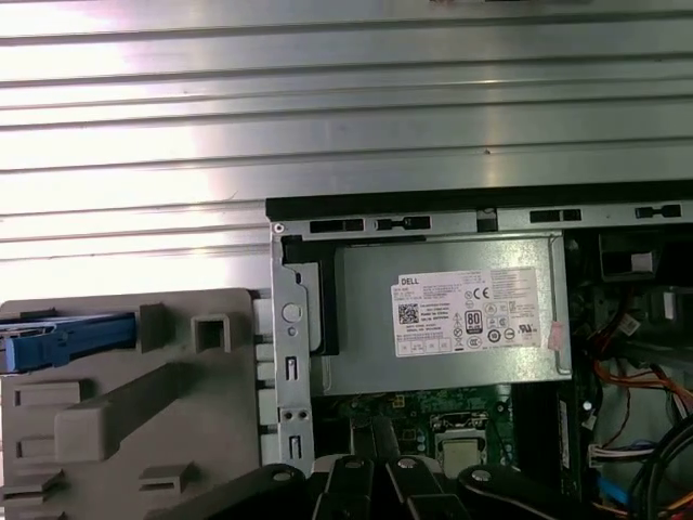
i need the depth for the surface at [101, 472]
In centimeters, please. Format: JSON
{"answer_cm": 36.3}
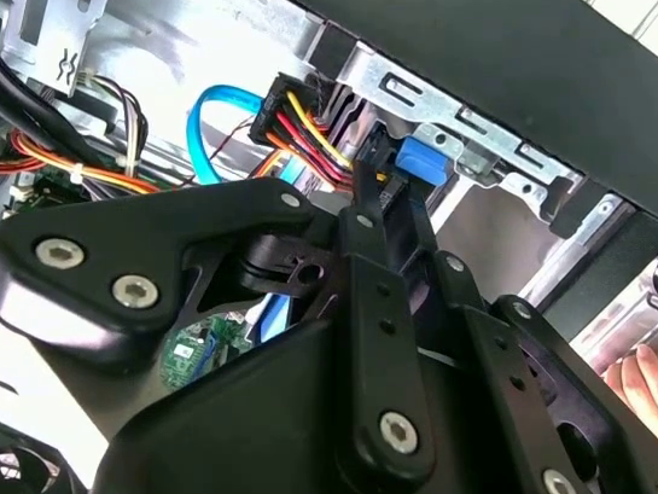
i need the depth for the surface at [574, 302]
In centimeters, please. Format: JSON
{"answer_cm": 16.3}
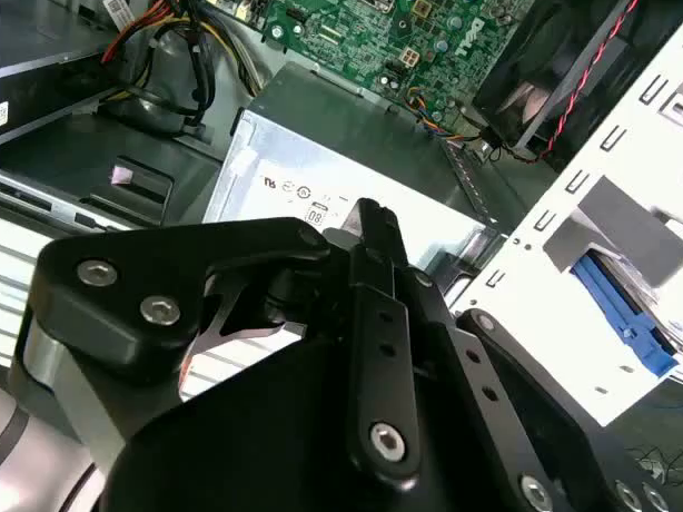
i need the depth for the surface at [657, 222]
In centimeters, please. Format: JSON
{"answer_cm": 29.1}
